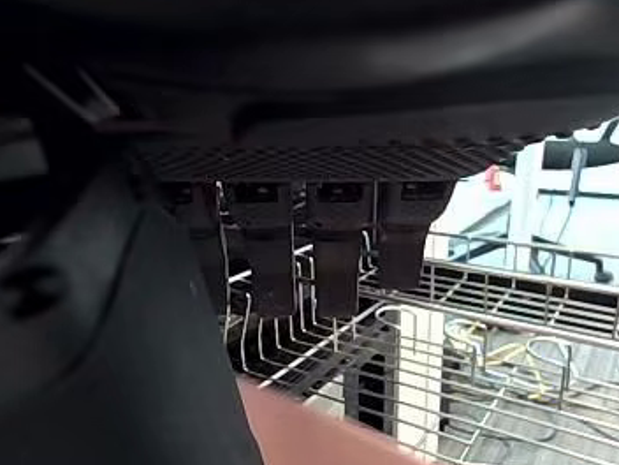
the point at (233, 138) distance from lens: 0.066 metres.
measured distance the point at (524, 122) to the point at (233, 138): 0.036 metres.
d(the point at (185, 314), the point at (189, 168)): 0.021 metres.
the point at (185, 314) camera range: 0.065 metres.
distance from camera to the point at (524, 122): 0.064 metres.
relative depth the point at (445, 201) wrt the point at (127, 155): 0.055 metres.
